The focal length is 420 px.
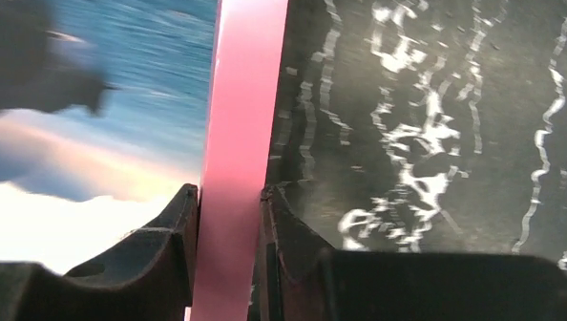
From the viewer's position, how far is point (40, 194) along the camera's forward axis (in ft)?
1.048

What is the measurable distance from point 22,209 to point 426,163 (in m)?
0.312

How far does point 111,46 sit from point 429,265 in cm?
30.3

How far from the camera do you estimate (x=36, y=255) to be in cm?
33.0

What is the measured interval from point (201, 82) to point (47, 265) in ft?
0.666

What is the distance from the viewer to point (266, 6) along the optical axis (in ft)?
0.393

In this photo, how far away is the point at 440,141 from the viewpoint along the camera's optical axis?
0.266 metres

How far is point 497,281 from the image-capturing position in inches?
1.35

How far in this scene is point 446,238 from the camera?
0.903 feet

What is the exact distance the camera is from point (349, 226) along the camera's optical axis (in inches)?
11.21

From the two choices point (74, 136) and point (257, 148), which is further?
point (74, 136)

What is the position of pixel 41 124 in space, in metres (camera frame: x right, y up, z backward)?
(-0.190, 0.028, -0.309)

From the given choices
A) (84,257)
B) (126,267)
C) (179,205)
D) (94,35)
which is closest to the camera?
(126,267)

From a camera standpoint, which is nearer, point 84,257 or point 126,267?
point 126,267

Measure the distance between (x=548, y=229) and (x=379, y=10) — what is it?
169mm

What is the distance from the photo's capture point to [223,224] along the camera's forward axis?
0.133 m

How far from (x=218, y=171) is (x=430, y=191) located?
18.4cm

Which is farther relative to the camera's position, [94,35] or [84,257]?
[84,257]

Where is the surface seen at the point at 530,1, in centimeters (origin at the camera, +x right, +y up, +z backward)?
(14.2, 9.2, -24.5)

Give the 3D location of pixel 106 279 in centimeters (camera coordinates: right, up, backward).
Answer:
(-2.8, -1.9, -6.4)

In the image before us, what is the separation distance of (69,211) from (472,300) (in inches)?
13.39

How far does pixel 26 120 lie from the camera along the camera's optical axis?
1.021ft

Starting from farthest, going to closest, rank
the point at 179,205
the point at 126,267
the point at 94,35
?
the point at 94,35 → the point at 179,205 → the point at 126,267
